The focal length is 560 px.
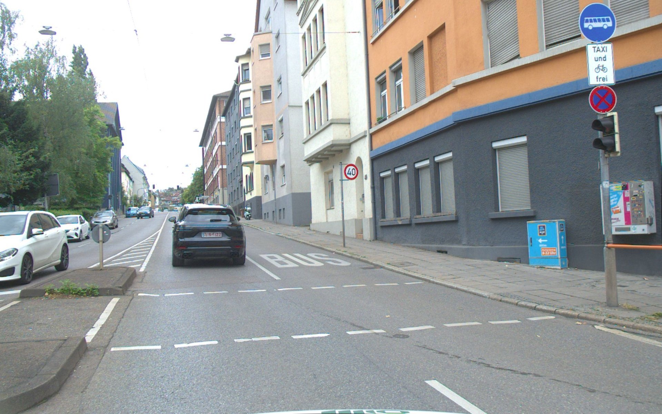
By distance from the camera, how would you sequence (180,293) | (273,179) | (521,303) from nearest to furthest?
(521,303) < (180,293) < (273,179)

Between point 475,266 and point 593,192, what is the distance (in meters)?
3.13

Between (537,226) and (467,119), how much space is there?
3547 mm

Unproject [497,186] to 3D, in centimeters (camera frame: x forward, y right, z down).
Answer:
(1451, 418, -43)

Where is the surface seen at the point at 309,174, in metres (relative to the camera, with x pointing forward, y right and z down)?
(37.14, -1.80, -1.87)

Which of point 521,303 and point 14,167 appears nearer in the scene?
point 521,303

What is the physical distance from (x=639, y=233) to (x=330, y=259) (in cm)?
896

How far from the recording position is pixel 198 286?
11.5 m

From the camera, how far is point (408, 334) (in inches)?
282

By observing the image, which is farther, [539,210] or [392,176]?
[392,176]

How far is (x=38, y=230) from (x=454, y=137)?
36.0 feet

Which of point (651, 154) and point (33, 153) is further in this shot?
point (33, 153)

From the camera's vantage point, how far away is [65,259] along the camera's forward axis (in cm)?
1475

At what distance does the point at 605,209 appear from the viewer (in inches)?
464

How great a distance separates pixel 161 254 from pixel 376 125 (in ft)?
30.8

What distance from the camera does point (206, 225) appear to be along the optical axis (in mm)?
14250

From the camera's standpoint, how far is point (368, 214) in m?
22.9

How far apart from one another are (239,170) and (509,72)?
53356mm

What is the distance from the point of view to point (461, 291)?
1073 cm

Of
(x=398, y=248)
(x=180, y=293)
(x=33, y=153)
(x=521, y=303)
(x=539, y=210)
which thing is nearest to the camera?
(x=521, y=303)

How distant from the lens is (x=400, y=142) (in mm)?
19443

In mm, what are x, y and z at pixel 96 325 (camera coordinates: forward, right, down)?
(7530, -3249, 1568)

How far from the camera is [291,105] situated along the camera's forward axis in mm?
37002
